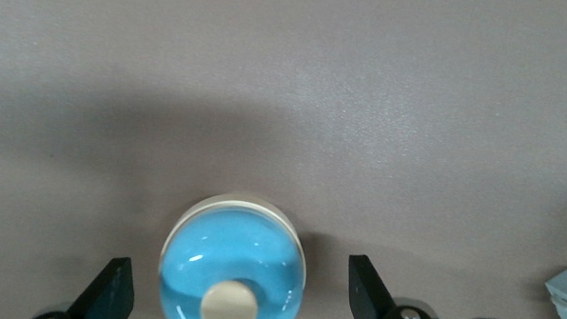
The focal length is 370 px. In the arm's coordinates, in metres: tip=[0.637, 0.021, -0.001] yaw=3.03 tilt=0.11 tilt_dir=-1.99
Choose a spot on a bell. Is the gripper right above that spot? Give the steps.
Bell: pixel (235, 257)
Where the gripper would land: (240, 263)
Gap right in the image ≈ -0.001 m
Gap up in the image ≈ 0.013 m
Image right, in the arm's axes = (cos(yaw), sin(yaw)) = (cos(3.03), sin(3.03)) = (-0.994, 0.111)
Image up, in the arm's axes = (-sin(yaw), cos(yaw)) = (-0.111, -0.994)
Move = gap right × image right + gap up × image up = -0.001 × (-0.994, 0.111) + 0.013 × (-0.111, -0.994) = (0.000, -0.013) m
Goal = tip + move = (0.637, 0.021) + (0.000, -0.013) = (0.637, 0.008) m
Distance to move = √(0.000² + (-0.013)²) = 0.013 m
Lined up (within 0.02 m)? 0.013 < 0.02, so yes
